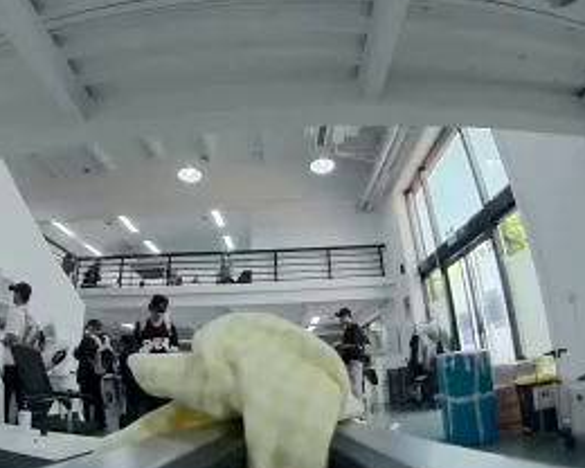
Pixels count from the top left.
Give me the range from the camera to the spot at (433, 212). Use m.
It's roughly 6.343 m from the lens.
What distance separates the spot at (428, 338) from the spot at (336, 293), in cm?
Approximately 240.0 cm.
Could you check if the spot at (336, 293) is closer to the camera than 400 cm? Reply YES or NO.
NO
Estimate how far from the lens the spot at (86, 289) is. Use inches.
Maybe 281.0 in.
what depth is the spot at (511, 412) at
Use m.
The depth is 2.915 m.
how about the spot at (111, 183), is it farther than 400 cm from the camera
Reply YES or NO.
YES
